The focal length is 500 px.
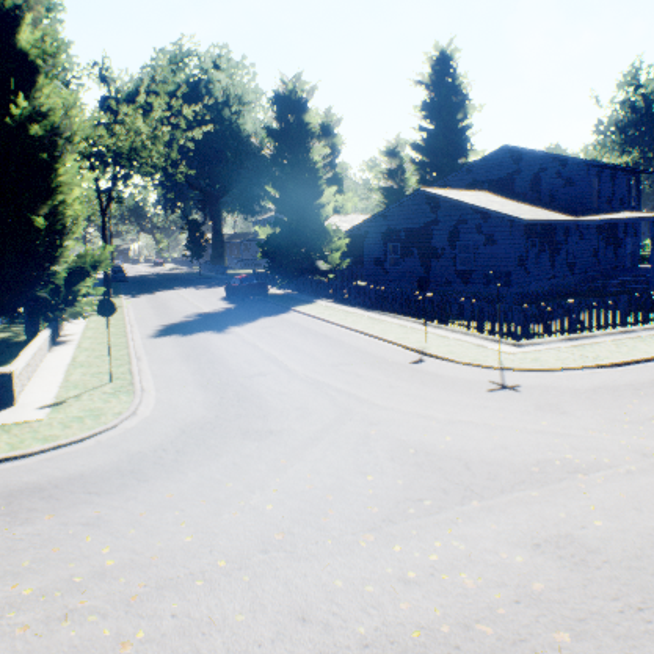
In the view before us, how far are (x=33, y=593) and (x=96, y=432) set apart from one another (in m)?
4.80

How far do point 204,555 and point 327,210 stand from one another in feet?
106

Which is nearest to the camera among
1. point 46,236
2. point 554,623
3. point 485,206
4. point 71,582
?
point 554,623

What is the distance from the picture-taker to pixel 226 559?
6316 mm

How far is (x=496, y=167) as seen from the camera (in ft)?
121

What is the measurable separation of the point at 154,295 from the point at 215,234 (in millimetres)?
34091

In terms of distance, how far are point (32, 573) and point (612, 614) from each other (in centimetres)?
625

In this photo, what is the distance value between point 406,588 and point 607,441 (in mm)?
5641

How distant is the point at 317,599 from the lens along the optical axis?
18.6 ft

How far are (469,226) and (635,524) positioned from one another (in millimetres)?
22900

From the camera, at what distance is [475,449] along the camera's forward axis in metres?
9.37

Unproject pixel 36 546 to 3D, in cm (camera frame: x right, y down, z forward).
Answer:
(-373, 276, 653)

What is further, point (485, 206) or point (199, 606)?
point (485, 206)

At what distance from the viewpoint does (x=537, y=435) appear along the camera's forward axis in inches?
391

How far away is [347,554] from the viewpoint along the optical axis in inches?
253

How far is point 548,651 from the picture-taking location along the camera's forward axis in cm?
507

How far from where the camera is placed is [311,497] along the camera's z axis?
304 inches

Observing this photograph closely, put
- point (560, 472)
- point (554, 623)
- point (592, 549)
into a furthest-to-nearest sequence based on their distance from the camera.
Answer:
point (560, 472)
point (592, 549)
point (554, 623)

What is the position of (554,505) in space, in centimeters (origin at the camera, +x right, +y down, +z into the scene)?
(308, 238, 752)

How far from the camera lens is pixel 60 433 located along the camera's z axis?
1010 centimetres

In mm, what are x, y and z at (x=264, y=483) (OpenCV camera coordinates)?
(-1018, 2389, 8143)

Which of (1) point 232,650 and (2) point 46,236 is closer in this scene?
(1) point 232,650

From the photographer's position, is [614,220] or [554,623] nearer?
[554,623]
